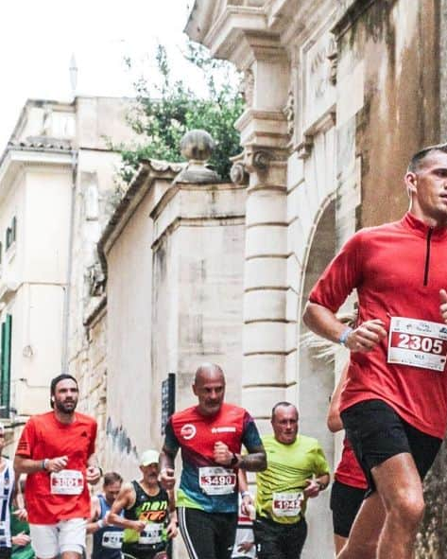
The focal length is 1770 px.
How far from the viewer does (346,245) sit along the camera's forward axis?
6.58 meters

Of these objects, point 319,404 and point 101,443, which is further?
point 101,443

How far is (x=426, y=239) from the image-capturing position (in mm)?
6516

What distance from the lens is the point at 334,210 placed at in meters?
16.4

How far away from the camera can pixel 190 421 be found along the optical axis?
10.4 m

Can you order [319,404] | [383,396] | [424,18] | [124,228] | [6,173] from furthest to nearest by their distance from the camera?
[6,173], [124,228], [319,404], [424,18], [383,396]

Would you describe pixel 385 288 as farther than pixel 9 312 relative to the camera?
No

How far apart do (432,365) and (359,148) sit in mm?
6099

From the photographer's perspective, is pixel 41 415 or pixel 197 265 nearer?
pixel 41 415

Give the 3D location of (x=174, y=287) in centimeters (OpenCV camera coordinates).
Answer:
(-61, 9, 2189)

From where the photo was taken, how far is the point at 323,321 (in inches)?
257

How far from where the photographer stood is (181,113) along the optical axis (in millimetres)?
32006

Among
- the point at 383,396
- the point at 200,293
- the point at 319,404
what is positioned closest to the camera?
the point at 383,396

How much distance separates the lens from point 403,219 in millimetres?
6473

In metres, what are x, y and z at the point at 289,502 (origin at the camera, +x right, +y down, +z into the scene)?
(0.49, 1.64, 12.94)

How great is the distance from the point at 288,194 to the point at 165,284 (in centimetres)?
459

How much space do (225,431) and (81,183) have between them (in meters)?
32.5

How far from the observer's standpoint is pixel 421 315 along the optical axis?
6.38 m

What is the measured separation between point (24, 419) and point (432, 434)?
39.5 meters

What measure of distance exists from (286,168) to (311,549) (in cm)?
405

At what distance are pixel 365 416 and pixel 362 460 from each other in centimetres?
16

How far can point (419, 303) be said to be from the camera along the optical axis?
6385 mm

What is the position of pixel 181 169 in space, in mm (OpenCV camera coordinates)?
(-535, -1415, 23029)
